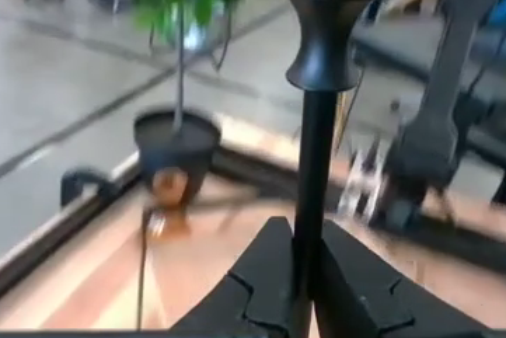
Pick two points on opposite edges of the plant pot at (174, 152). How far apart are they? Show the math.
Real size ≈ 9.5 cm
Edges: (139, 158), (212, 158)
Apparent size = 212 − 139 = 73 px
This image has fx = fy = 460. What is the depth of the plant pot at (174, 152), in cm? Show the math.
Depth = focal length × real size ÷ apparent size = 460 × 9.5 ÷ 73 = 59.9 cm
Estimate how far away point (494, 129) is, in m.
0.845
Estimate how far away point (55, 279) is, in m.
0.489
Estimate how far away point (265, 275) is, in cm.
7.5
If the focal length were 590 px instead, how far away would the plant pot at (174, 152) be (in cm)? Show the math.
Depth = focal length × real size ÷ apparent size = 590 × 9.5 ÷ 73 = 76.8 cm
